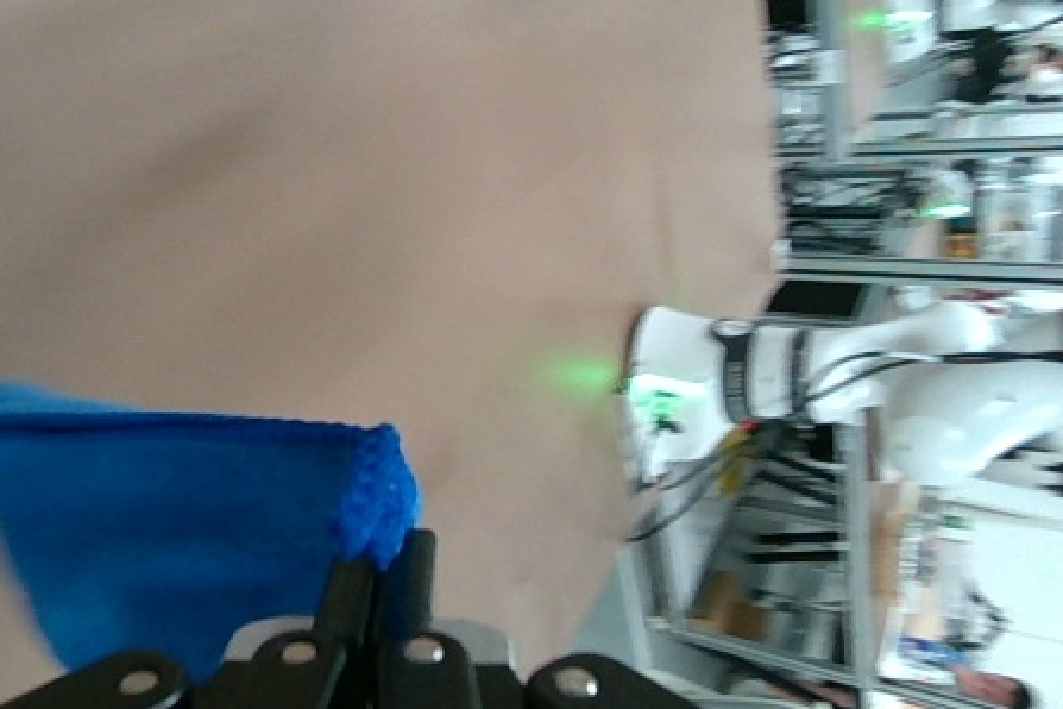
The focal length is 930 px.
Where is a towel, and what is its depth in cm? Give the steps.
Location: (155, 531)
Edges: (37, 620), (63, 395)
Size in the image = sqrt((63 - 37)^2 + (620 - 395)^2) = 226 px
Actual size: about 5.3 cm
Distance = focal length * actual size / size in the image = 930 * 5.3 / 226 = 21.8 cm
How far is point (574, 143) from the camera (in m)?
1.00
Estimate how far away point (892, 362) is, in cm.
101.9
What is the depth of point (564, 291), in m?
0.99
